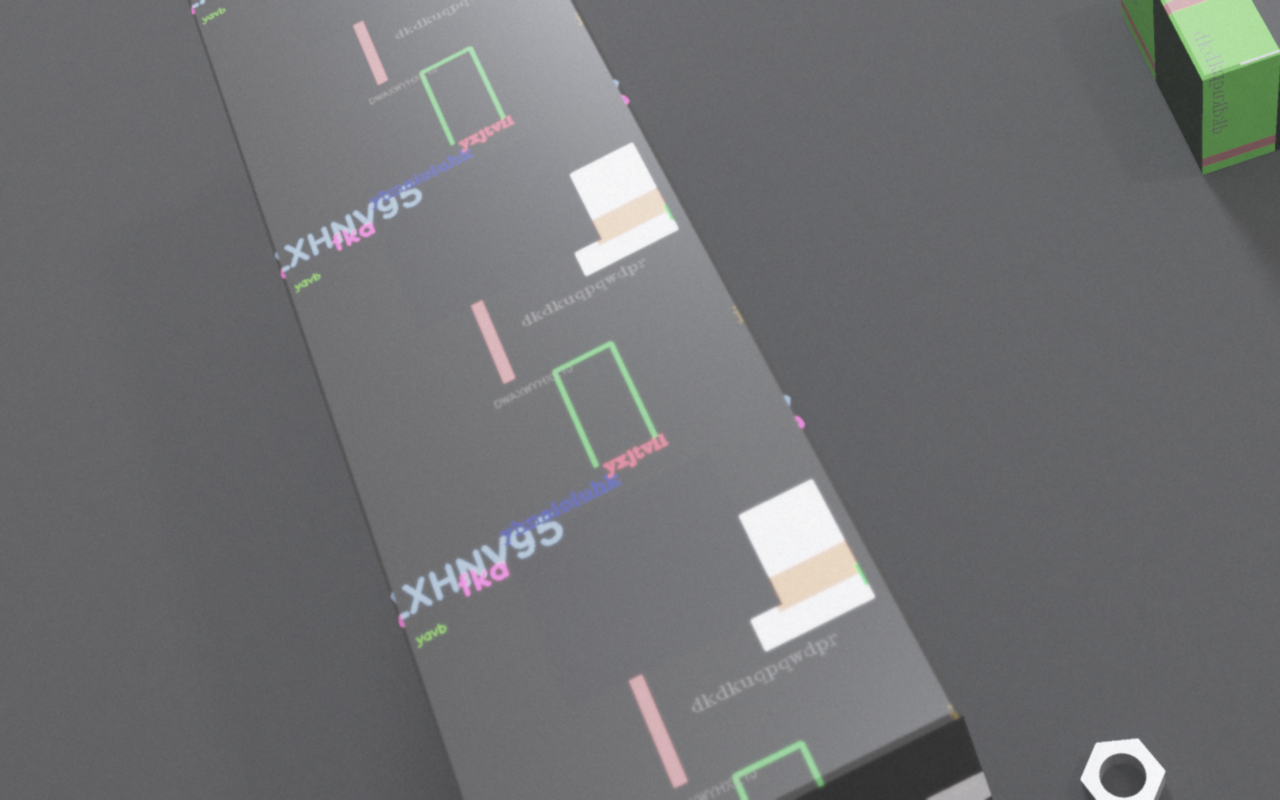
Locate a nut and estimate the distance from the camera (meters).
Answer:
(1117,756), 0.392 meters

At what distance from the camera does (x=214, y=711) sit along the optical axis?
47.1 centimetres

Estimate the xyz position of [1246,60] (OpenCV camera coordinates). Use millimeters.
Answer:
(153, -86, 432)

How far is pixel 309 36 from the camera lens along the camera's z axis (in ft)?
1.012

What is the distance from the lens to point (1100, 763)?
0.390 m

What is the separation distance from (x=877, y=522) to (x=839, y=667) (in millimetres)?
225

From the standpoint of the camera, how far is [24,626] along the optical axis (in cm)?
50.3

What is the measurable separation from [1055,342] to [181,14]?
344mm

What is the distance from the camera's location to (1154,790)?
0.384m

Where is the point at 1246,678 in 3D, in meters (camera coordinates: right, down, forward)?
(0.141, 0.065, 0.399)

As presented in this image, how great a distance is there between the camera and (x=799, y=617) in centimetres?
22.7

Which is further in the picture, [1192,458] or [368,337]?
[1192,458]

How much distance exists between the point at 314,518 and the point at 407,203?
0.750 ft

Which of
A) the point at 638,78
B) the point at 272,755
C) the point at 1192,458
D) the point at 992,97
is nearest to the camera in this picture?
the point at 1192,458

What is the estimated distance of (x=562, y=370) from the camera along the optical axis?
257mm

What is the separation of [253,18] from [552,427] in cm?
11.3

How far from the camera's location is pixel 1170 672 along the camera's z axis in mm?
404

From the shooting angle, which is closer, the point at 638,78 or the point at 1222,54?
the point at 1222,54
